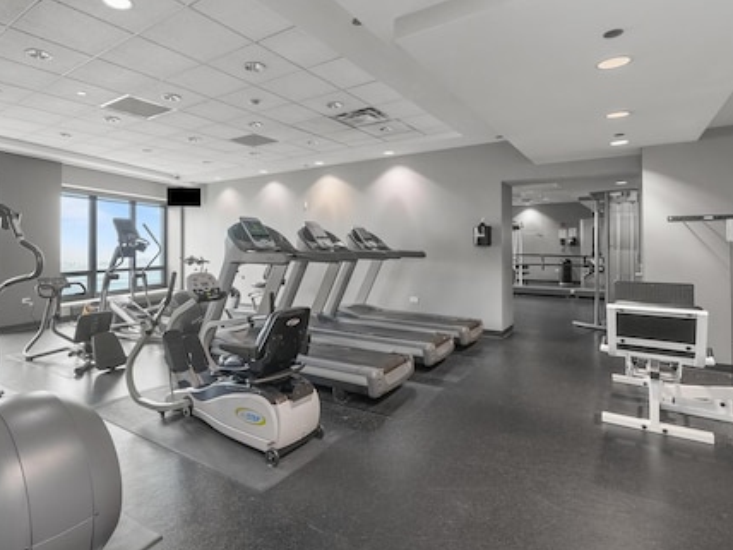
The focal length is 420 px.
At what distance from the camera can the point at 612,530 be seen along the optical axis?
8.13 feet

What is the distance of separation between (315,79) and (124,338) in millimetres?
4896

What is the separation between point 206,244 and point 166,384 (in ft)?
19.5

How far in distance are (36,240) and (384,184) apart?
6.14 metres

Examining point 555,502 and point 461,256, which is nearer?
point 555,502

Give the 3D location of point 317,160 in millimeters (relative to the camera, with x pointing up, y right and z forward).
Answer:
(2171, -972, 7703)

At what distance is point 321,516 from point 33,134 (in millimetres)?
6457

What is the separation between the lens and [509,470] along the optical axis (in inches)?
119

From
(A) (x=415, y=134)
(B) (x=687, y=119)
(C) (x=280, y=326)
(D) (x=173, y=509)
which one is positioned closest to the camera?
(D) (x=173, y=509)

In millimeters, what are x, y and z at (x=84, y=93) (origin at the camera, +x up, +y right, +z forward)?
(1932, -3014, 4030)

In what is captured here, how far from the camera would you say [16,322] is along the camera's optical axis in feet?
21.7

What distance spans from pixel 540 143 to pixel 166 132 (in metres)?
4.97

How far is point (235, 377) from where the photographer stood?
3477mm

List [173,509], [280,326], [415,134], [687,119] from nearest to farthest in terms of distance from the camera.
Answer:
[173,509] < [280,326] < [687,119] < [415,134]

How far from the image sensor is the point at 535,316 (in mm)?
9218

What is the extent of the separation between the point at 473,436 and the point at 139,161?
24.2 ft

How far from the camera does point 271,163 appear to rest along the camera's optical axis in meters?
7.88

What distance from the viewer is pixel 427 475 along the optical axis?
9.56 feet

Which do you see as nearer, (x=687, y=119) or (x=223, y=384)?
(x=223, y=384)

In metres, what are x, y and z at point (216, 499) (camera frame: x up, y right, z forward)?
(-1.29, -0.90, 2.50)

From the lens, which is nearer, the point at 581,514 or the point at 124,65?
the point at 581,514

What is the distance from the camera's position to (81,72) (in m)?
3.54

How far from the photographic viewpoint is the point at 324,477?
2.80 metres
